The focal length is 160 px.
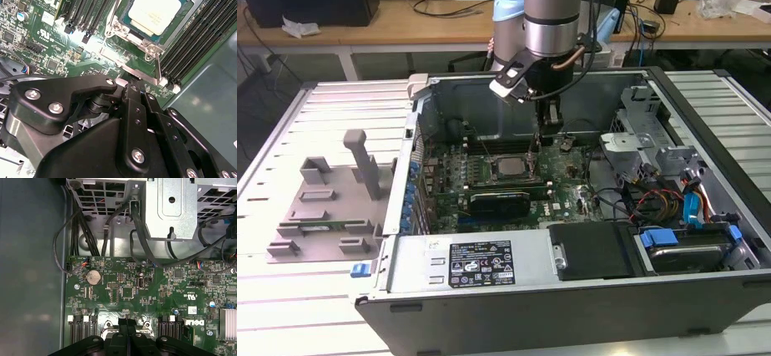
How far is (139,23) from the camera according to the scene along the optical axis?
0.564ft

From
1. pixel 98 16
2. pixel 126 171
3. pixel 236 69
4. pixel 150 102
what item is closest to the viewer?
pixel 126 171

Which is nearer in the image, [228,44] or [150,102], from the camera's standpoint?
[150,102]

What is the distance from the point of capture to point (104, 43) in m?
0.194

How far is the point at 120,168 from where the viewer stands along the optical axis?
0.208 ft

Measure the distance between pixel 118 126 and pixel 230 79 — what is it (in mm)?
134

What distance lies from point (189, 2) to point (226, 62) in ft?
0.247

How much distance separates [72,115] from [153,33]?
0.431 ft

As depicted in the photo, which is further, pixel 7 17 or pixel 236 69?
pixel 7 17

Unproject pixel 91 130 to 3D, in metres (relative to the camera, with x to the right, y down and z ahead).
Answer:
(-0.013, 0.020, 0.077)

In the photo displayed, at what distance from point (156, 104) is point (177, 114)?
0.69 inches

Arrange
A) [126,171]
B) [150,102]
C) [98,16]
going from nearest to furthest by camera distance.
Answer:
[126,171], [150,102], [98,16]

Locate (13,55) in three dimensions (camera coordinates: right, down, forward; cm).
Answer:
(-13.8, -4.4, 20.9)

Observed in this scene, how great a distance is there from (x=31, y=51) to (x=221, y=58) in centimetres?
23.1

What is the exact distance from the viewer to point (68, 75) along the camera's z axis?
8.72 inches

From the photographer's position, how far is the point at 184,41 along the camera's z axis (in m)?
0.185

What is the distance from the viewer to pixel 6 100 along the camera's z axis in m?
0.240

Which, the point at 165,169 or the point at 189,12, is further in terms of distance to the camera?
the point at 189,12

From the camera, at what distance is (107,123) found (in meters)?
0.086

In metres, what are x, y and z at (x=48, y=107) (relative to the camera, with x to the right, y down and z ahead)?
(-0.031, 0.008, 0.071)

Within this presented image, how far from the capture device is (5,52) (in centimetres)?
20.8

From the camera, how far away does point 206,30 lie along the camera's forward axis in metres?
0.178

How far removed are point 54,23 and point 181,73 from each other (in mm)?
166
